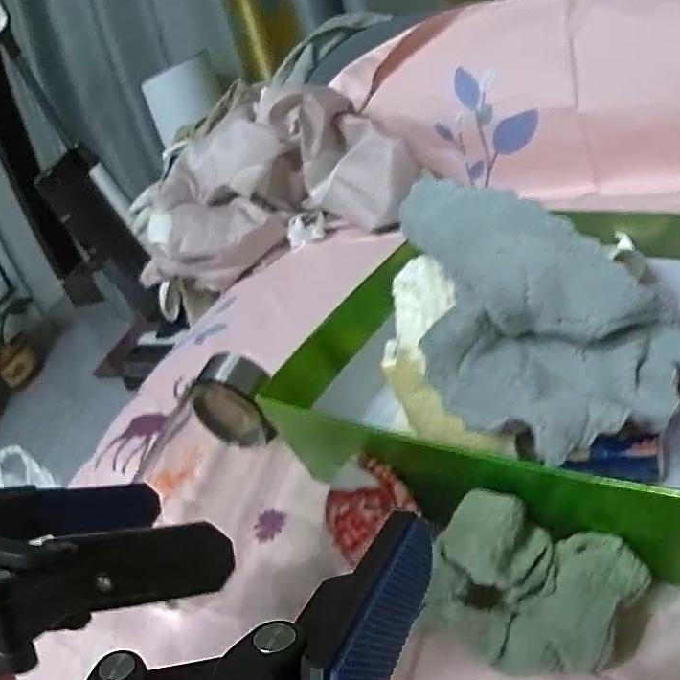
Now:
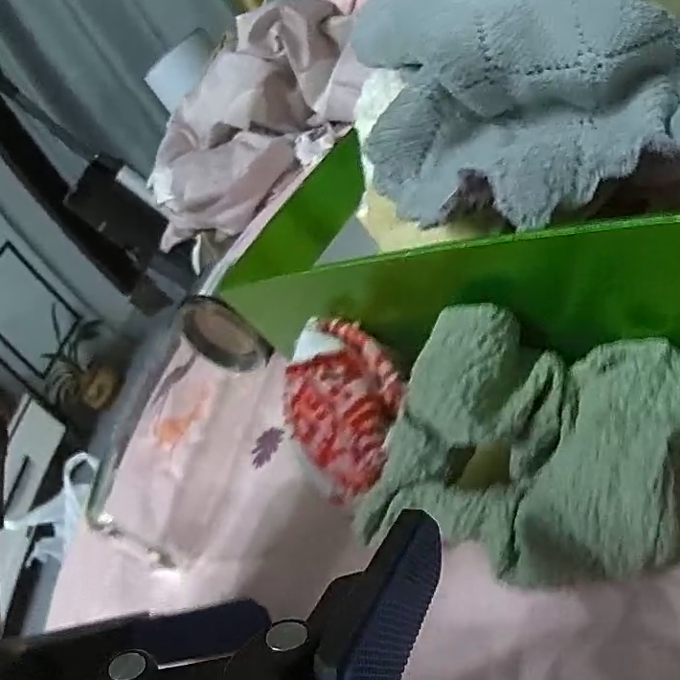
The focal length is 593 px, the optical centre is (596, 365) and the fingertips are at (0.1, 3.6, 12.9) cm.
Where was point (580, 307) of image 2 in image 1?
[563, 501]
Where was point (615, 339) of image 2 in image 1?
[587, 530]
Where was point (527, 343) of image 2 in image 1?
[523, 515]
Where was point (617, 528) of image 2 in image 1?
[579, 646]
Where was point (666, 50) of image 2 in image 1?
[648, 319]
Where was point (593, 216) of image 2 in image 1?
[589, 458]
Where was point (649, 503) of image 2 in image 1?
[601, 634]
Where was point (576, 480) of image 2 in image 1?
[558, 616]
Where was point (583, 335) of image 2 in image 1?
[565, 522]
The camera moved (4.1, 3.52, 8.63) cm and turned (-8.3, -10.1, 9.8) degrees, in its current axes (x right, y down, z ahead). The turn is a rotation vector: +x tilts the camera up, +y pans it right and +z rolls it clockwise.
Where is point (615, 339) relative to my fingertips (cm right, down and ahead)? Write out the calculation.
Same point in image 1: (587, 530)
Lens distortion: small
Corrected for the turn = (587, 530) rotated by (8.3, 10.1, -9.8) degrees = (712, 433)
Shift in x = 712 − 615 = 97 px
Pixels from centre = 712 − 596 = 116 px
Depth = (focal length × move right − pixels from centre × move ahead) / shift = (593 × 4.1 − 116 × 8.63) / 97 = (2431.3 − 1001.08) / 97 = 1430.22 / 97 = 14.7 cm
Right of the camera = (x − centre x) × depth / focal length = (615 − 596) × 14.7 / 593 = 0.5 cm
Down from the camera = (y − centre y) × depth / focal length = (339 − 365) × 14.7 / 593 = -0.6 cm
Offset = (right, down, depth) − fingertips = (0.5, -0.6, 14.7) − (0.1, 3.6, 12.9) = (0.4, -4.2, 1.8) cm
Between the fingers? no
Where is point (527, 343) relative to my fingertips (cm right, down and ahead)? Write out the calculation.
Same point in image 1: (523, 515)
Lens distortion: small
Corrected for the turn = (523, 515) rotated by (8.3, 10.1, -9.8) degrees = (647, 427)
Shift in x = 647 − 527 = 120 px
Pixels from centre = 647 − 596 = 51 px
Depth = (focal length × move right − pixels from centre × move ahead) / shift = (593 × 4.1 − 51 × 8.63) / 120 = (2431.3 − 440.13) / 120 = 1991.17 / 120 = 16.6 cm
Right of the camera = (x − centre x) × depth / focal length = (527 − 596) × 16.6 / 593 = -1.9 cm
Down from the camera = (y − centre y) × depth / focal length = (343 − 365) × 16.6 / 593 = -0.6 cm
Offset = (right, down, depth) − fingertips = (-1.9, -0.6, 16.6) − (0.1, 3.6, 12.9) = (-2.0, -4.2, 3.7) cm
Between the fingers? no
